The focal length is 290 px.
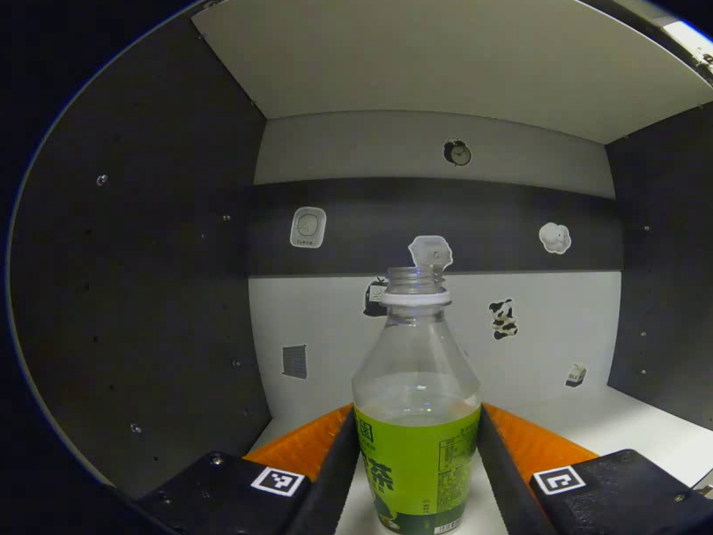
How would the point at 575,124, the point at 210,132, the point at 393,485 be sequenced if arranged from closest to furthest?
the point at 393,485, the point at 210,132, the point at 575,124

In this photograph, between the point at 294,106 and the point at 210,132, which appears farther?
the point at 294,106

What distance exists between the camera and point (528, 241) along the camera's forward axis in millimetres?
278

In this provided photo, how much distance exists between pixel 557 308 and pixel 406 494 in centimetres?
29.8

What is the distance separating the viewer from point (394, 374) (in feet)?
0.357

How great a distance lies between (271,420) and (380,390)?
10.85 inches

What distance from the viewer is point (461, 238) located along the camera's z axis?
0.928 feet

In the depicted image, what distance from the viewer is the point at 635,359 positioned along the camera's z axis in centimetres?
21.8

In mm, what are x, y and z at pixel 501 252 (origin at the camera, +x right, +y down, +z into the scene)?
(157, -21, 280)

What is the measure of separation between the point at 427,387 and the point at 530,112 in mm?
370

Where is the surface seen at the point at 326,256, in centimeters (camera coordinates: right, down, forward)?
(-3.1, -1.2, 29.1)

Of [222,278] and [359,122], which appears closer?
[222,278]

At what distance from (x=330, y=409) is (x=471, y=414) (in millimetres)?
240

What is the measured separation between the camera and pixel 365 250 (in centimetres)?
28.9

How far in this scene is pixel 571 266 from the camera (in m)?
0.274

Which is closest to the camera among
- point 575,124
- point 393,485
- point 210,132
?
point 393,485

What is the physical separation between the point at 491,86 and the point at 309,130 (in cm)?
21.4

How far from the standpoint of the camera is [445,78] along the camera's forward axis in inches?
8.85

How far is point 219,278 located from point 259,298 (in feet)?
0.201

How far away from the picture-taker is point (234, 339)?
0.264m

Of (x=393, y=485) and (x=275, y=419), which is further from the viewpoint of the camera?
(x=275, y=419)

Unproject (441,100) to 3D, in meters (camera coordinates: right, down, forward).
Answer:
(0.086, -0.229, 0.270)

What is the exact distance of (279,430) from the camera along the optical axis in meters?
0.281
